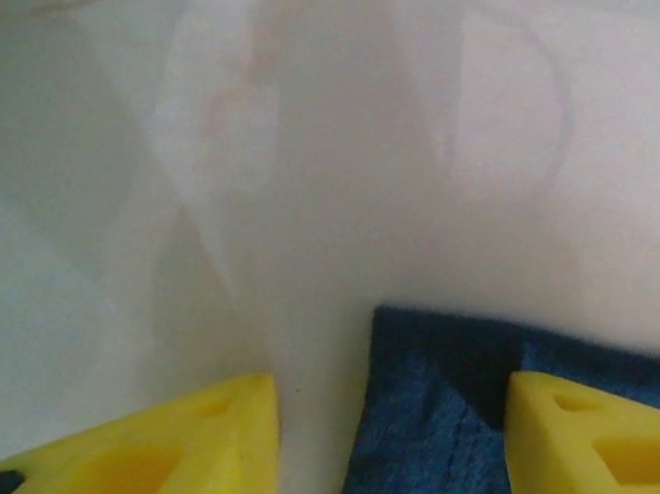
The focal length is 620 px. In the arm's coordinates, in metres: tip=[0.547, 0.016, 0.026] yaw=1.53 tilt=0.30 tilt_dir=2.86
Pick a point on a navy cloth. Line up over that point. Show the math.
Navy cloth: at (428, 482)
Going straight down, the gripper lands at: (391, 404)
Gap right in the image ≈ 0.006 m
Gap up in the image ≈ -0.015 m
Image right, in the arm's axes = (cos(yaw), sin(yaw)) = (cos(1.53), sin(1.53)) = (0.041, 0.999)
Image up, in the arm's axes = (-sin(yaw), cos(yaw)) = (-0.999, 0.041)
Move = gap right × image right + gap up × image up = 0.006 × (0.041, 0.999) + (-0.015) × (-0.999, 0.041) = (0.015, 0.005) m
New position = tip + move = (0.547, 0.016) + (0.015, 0.005) = (0.562, 0.021) m
Distance to move = √(0.015² + 0.005²) = 0.016 m
Lined up before moving (within 0.02 m)? 0.016 < 0.02, so yes
